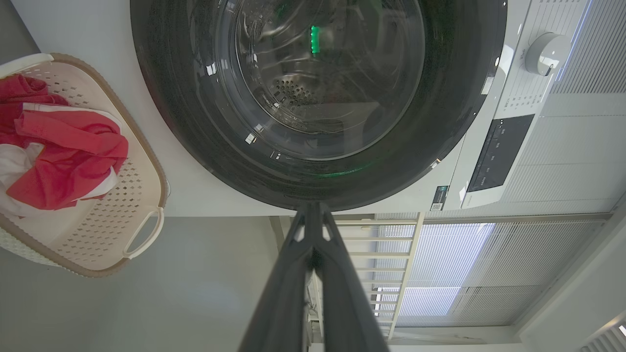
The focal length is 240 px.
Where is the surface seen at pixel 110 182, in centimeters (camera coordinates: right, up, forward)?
(-30.5, -1.6, 34.7)

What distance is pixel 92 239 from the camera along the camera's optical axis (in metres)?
0.379

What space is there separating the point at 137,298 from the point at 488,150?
0.825 metres

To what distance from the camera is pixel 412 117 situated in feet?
1.144

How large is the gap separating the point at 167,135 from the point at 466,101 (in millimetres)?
467

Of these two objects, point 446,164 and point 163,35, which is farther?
point 446,164

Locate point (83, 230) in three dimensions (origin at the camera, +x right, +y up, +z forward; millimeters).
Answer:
(-395, -100, 391)

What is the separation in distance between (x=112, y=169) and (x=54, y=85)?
14.0cm

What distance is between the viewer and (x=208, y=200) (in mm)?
490

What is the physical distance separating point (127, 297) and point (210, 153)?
0.436 meters

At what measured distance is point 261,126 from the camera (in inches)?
16.60

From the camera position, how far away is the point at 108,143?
33.6 cm

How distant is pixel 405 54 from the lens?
12.97 inches

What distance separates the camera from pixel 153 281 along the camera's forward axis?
613 millimetres

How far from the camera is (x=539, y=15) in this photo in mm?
303

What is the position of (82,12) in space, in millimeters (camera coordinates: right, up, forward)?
(-323, 224, 308)

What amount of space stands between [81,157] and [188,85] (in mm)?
177

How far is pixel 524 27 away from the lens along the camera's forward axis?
311mm

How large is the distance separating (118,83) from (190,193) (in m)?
0.227

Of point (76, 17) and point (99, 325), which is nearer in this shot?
point (76, 17)
